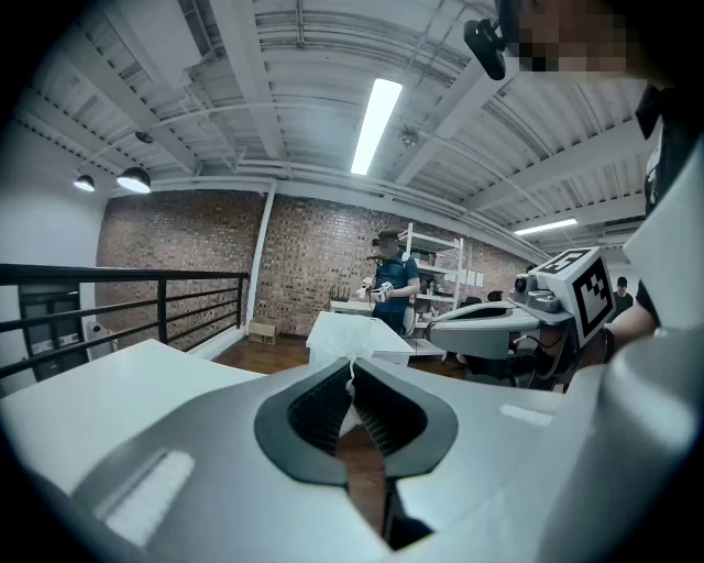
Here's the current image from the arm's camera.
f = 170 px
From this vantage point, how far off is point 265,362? 177.2 cm
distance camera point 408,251 228.8 cm
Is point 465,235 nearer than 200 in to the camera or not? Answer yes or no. Yes
